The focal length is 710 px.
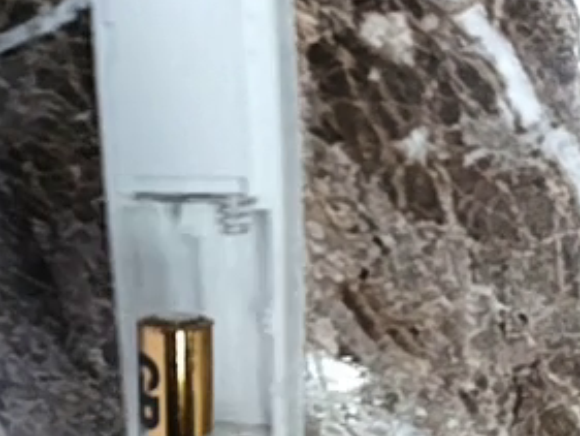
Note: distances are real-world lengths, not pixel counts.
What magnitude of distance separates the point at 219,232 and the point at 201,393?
0.030 metres

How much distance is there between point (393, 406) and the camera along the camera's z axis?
5.59 inches

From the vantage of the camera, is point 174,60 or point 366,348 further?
point 366,348

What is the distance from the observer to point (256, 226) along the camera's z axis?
112 mm

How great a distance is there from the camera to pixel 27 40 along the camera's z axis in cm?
12.8

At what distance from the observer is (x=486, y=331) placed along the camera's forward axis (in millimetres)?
136

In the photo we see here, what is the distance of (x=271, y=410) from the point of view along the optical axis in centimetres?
12.3

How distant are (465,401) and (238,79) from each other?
3.22 inches

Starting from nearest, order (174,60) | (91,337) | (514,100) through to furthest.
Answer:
(174,60)
(514,100)
(91,337)

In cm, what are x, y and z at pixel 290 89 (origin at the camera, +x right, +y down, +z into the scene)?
(0.0, -2.1, 11.7)

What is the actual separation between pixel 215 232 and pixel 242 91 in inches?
0.92

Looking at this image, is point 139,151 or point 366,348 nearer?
point 139,151

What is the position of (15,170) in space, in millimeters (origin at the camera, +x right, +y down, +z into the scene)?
(-55, -9, 135)

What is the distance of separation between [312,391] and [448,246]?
0.040 metres

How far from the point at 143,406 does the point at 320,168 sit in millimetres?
57

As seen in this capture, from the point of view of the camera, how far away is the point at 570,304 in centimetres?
13.3

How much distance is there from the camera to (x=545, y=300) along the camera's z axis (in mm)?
133

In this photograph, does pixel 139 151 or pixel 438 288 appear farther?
pixel 438 288

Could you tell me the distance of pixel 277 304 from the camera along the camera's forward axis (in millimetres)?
116

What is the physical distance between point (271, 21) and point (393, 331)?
0.218ft

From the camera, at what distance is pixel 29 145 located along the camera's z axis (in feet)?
0.438

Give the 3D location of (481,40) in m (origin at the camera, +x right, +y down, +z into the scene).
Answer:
(0.035, -0.031, 0.121)

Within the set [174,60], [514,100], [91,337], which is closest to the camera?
[174,60]
